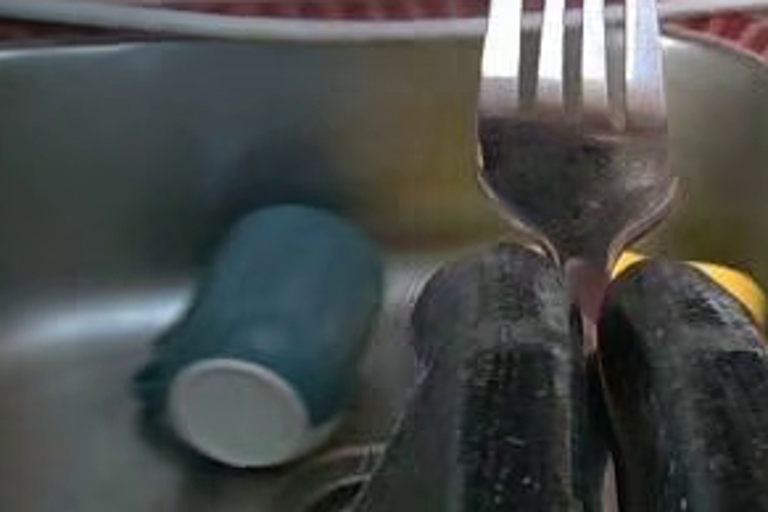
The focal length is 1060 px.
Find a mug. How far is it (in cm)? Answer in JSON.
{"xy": [249, 378], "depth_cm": 39.8}
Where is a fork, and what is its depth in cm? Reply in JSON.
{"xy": [571, 154], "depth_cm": 13.2}
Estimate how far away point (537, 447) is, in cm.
6.7
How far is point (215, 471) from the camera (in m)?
0.431
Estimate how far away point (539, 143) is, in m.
0.133
